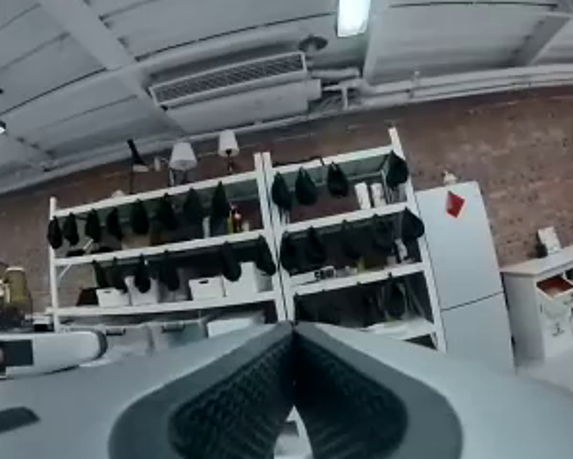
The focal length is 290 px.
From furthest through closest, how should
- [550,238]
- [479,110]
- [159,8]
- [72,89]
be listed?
[479,110]
[550,238]
[72,89]
[159,8]

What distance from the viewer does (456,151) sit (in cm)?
270.2

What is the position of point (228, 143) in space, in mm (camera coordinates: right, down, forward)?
(-475, -688, 2269)

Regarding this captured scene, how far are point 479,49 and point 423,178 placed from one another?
159.9 centimetres

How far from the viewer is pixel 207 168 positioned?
118.17 inches

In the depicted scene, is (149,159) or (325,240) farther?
(149,159)

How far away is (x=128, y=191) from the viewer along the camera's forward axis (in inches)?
122.76

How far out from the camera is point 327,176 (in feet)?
7.305

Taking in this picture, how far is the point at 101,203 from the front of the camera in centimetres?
233.3

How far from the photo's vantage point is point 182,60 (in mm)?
2196

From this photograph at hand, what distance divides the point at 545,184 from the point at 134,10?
4.212 meters

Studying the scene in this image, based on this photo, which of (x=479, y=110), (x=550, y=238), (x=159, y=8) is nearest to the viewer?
(x=159, y=8)

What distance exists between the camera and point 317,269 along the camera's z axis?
2.247 metres

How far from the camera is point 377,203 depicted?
2100mm

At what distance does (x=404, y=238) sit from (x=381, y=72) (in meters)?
1.907

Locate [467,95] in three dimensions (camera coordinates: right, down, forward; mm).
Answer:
(2046, -1450, 2711)

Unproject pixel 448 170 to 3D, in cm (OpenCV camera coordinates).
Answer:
(166.0, -56.5, 269.8)

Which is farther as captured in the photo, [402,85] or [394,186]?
[402,85]

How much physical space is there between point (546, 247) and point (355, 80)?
257.5cm

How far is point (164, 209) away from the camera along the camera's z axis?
220.1 centimetres

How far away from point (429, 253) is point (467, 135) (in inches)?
64.26

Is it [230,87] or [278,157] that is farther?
[278,157]

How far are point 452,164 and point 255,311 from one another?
238.4 centimetres
